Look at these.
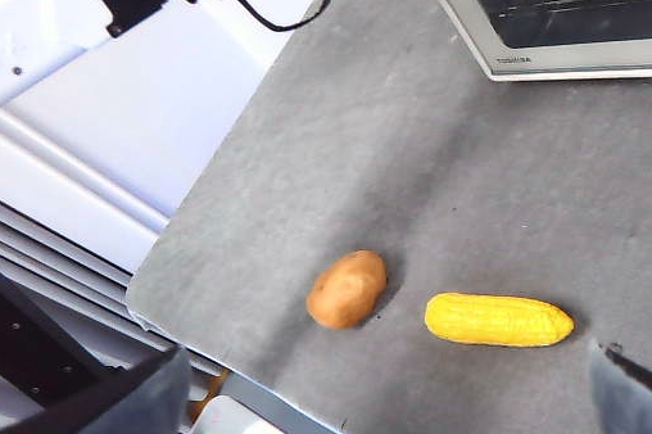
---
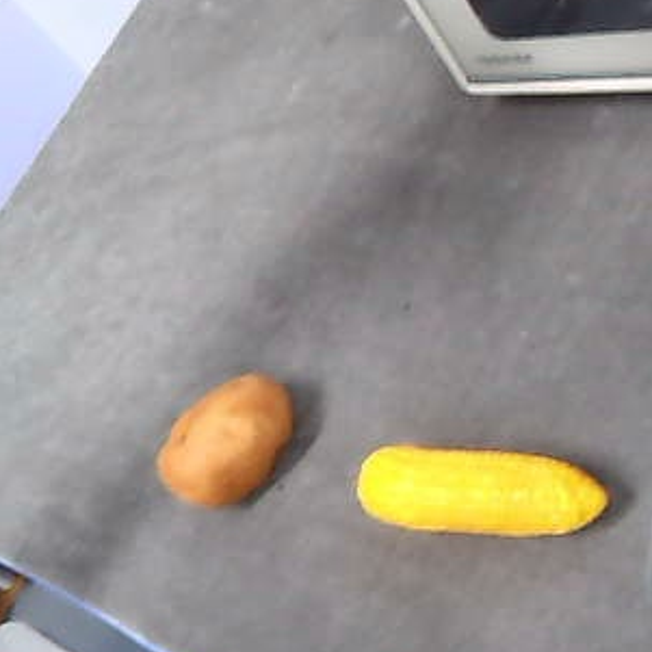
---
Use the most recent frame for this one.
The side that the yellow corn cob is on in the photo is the right.
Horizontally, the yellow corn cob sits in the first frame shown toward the right.
